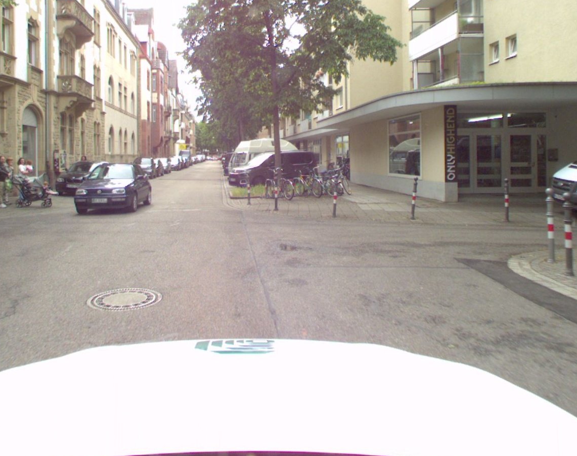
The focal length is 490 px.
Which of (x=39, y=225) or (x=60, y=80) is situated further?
(x=60, y=80)

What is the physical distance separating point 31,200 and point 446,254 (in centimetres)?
1359

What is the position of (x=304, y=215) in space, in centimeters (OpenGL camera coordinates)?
(32, 35, -1281)

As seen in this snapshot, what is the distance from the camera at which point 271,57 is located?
20092mm

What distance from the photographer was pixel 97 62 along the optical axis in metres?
29.8

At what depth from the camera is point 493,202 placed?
15422 millimetres

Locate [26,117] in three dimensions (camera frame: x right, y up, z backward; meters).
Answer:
(-11.25, 4.61, -19.35)

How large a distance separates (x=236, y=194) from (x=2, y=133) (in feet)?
30.5

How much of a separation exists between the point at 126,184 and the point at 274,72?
9.47 metres

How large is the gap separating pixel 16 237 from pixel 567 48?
17063mm

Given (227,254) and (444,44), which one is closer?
(227,254)

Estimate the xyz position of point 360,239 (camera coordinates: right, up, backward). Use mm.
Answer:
(1178, -171, -8803)

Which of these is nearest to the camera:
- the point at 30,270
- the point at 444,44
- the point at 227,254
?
the point at 30,270

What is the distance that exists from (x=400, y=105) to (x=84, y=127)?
1938cm

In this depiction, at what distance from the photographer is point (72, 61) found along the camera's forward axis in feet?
78.6

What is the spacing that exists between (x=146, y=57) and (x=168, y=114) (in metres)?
19.7

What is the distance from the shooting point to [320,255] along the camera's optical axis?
737cm

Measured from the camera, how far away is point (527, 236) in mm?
9644

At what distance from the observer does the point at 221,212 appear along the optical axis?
12863 mm

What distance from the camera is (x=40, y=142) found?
20726 millimetres

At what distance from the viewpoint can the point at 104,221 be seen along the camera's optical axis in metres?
11.3

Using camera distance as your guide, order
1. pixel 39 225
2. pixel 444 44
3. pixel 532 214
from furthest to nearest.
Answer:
pixel 444 44
pixel 532 214
pixel 39 225

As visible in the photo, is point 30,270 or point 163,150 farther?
point 163,150
